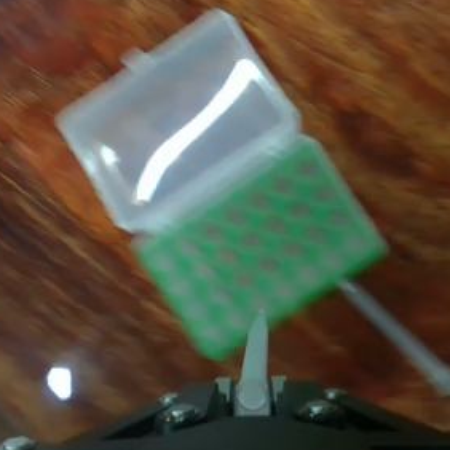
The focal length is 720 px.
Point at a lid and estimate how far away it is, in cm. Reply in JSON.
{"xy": [182, 125], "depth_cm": 55.2}
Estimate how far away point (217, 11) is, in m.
0.54
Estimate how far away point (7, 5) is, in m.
0.55
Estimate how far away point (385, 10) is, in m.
0.54
